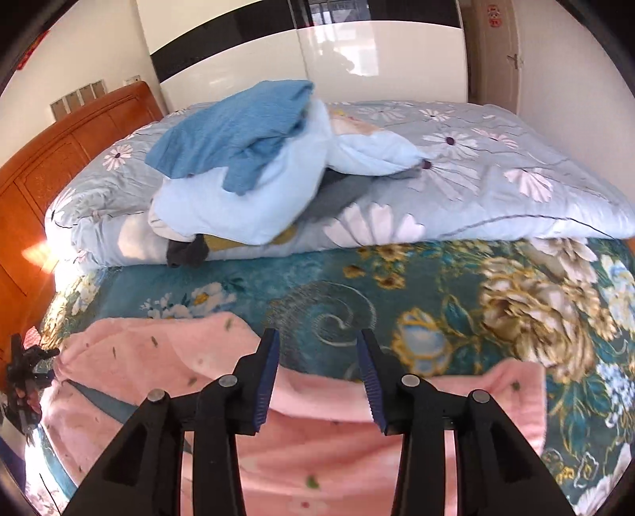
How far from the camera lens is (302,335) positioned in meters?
0.297

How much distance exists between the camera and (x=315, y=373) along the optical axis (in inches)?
10.22

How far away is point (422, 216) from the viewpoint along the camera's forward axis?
323mm

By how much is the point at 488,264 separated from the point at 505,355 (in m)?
0.143

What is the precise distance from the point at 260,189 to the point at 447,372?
0.311m

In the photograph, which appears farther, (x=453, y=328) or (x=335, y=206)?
(x=335, y=206)

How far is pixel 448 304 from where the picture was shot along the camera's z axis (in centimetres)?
27.7

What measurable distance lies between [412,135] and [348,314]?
1.812ft

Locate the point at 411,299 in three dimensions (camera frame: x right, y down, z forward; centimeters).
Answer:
(12.1, 3.4, 29.5)

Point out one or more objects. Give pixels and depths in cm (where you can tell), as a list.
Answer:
- garment (317,448)
- quilt (496,189): 30.5 cm
- blanket (417,286): 30.5 cm

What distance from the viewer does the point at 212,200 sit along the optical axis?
31.1cm

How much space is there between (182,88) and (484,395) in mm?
1939

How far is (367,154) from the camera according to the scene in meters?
0.342

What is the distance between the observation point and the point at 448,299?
0.282 m

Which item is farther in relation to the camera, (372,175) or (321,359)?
(372,175)

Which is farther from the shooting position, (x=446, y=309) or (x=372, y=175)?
(x=372, y=175)

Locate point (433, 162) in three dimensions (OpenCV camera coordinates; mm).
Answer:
(223, -212, 392)

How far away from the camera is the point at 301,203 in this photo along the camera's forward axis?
0.983ft
